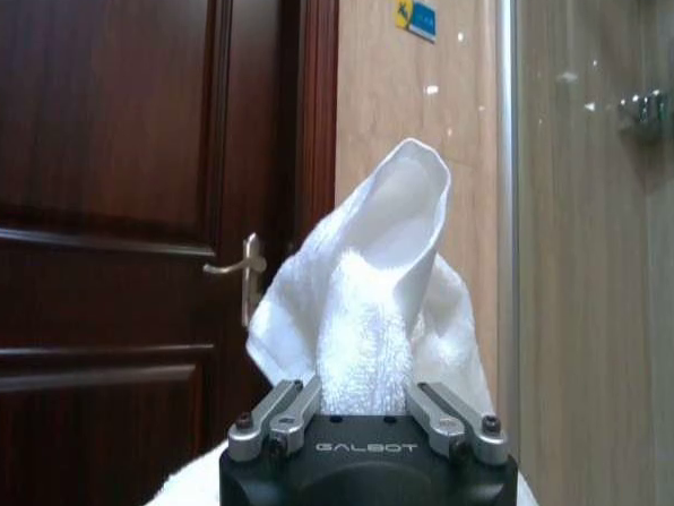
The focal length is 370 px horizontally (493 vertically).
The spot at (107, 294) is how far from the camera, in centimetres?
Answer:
62.5 centimetres or so.
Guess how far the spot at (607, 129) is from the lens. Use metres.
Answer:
I'd estimate 1.242 metres.
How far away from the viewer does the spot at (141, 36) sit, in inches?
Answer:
It's about 26.0 inches away.
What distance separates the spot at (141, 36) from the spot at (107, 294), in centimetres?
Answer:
About 34.8 centimetres.
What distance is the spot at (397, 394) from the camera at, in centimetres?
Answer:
18.1 centimetres, roughly.
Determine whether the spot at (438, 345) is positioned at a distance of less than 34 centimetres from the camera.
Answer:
Yes.
